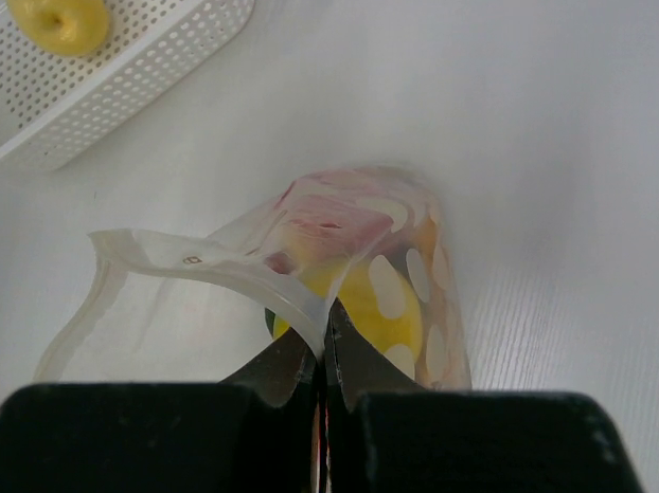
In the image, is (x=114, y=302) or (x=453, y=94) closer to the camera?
(x=453, y=94)

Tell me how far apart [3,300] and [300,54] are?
0.385 metres

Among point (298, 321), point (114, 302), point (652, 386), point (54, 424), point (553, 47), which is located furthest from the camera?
point (114, 302)

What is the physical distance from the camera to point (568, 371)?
309 mm

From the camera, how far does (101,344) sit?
39.6 cm

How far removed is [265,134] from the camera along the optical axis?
37.4 cm

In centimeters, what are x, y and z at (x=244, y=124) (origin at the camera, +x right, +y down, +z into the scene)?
(-7.8, -11.2, 38.0)

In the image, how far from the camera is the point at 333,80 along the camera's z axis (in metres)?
0.365

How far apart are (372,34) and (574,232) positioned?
236mm

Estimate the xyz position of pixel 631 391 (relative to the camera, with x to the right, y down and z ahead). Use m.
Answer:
(0.223, 0.108, 0.300)

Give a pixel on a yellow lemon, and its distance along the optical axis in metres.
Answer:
[58, 17], 0.352 metres

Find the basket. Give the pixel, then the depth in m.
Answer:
[143,59], 0.328 m

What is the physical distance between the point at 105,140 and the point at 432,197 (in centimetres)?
32.1

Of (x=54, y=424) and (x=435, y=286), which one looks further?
(x=435, y=286)

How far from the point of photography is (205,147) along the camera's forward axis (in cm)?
38.6

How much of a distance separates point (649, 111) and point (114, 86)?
42.1 cm

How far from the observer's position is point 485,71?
1.110ft

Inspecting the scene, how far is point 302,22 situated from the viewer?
375mm

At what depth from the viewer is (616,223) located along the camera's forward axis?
31.0cm
